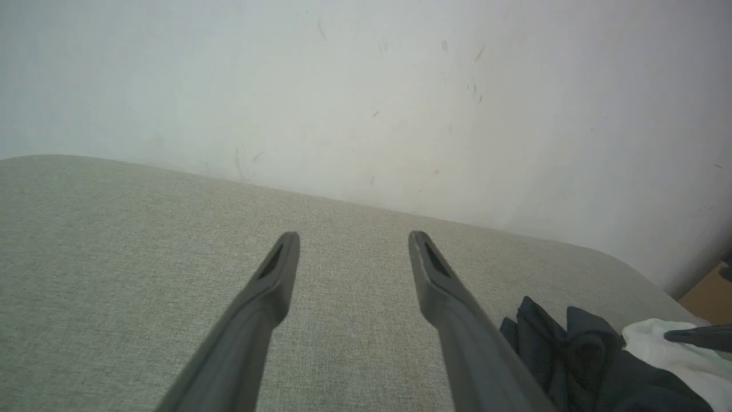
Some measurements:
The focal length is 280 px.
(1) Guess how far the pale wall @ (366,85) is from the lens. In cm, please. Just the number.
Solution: 49.0
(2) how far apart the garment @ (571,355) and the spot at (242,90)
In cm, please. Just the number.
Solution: 54.4
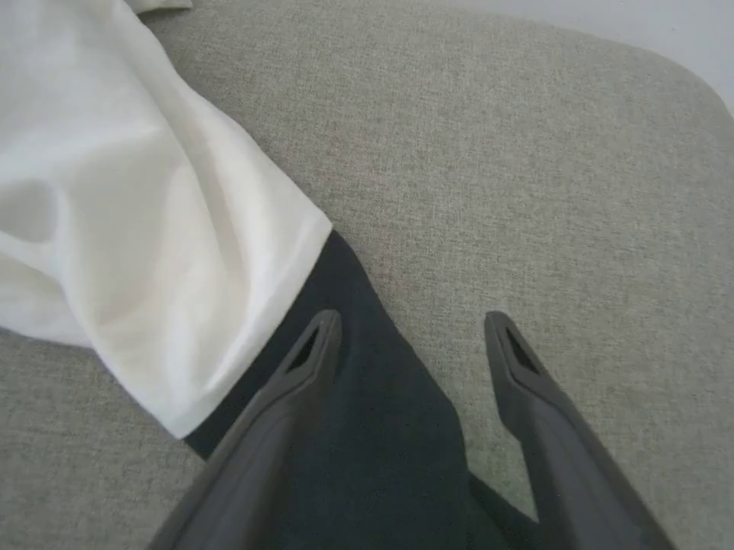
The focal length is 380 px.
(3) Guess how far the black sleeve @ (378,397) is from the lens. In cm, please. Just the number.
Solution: 13.5
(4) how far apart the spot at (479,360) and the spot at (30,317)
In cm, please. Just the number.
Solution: 16.1
